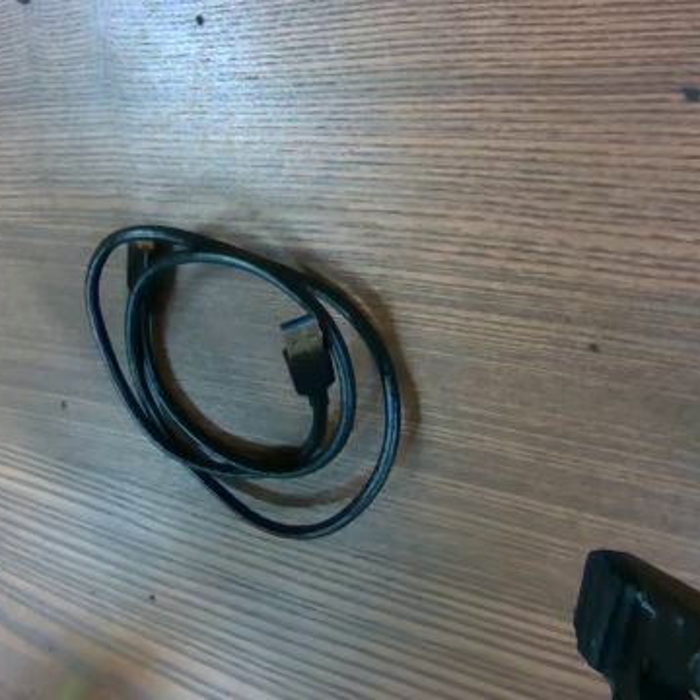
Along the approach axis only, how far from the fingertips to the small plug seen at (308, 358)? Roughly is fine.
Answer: Roughly 0.12 metres.
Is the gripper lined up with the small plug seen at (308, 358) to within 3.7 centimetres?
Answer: yes
